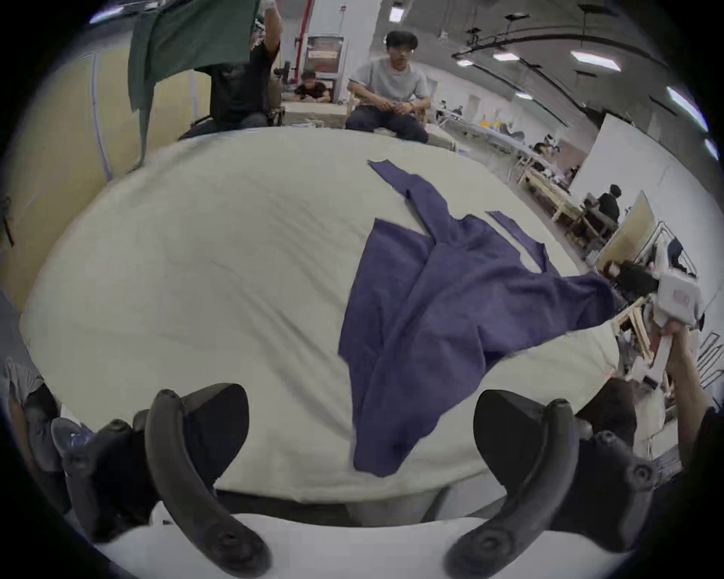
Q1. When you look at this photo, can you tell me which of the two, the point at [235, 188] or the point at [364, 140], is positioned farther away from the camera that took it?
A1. the point at [364, 140]

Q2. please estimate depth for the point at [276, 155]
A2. 481 mm

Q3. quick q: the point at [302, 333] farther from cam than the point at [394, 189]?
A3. no

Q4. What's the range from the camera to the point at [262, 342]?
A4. 193 mm

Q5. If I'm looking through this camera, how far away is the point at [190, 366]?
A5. 163 mm

